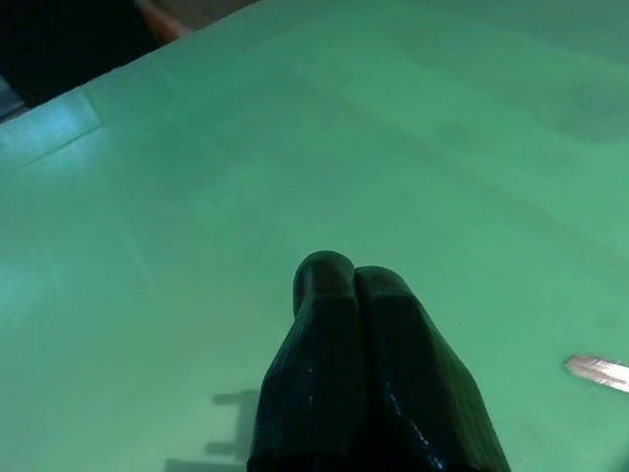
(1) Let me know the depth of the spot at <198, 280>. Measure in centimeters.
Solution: approx. 21.5cm
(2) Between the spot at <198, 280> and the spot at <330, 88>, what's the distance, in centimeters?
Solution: approx. 16.1cm
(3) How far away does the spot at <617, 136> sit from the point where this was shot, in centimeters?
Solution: approx. 21.8cm
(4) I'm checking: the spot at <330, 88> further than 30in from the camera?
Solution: no
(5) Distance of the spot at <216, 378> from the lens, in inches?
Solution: approx. 7.1in
